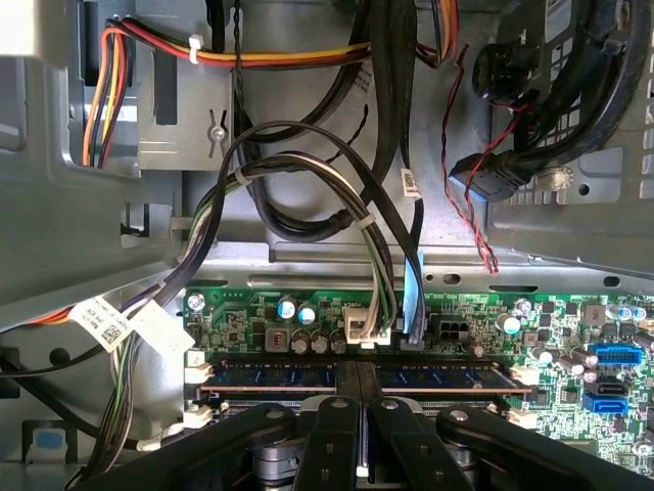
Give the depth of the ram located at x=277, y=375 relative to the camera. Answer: Around 17.6cm.
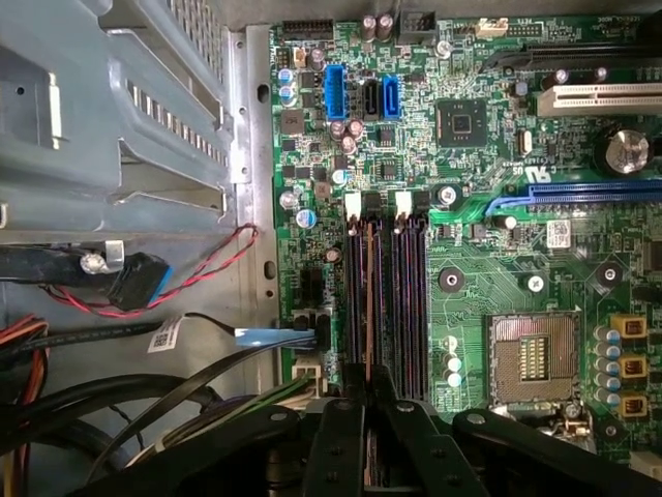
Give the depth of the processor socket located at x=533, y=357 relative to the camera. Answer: Around 19.2cm.
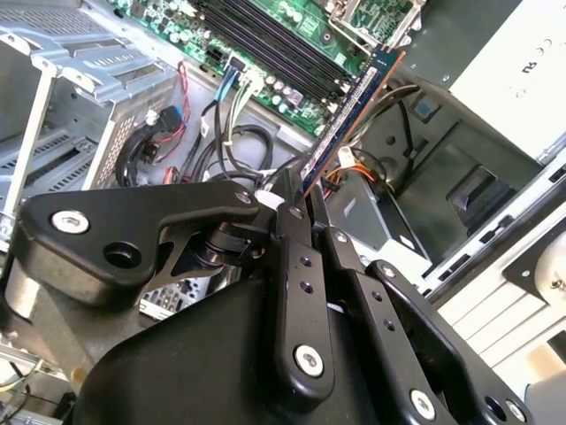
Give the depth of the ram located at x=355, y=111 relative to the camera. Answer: Around 13.5cm.
